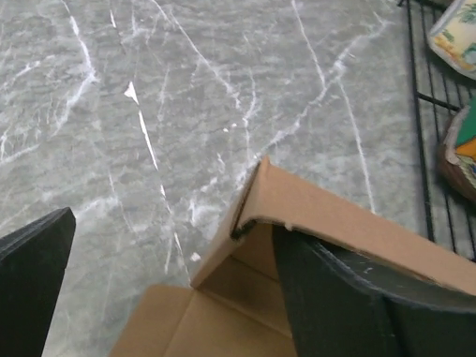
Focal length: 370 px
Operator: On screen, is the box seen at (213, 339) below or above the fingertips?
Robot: Below
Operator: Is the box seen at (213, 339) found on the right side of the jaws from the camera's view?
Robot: Yes
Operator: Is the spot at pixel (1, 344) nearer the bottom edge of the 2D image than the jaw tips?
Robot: Yes
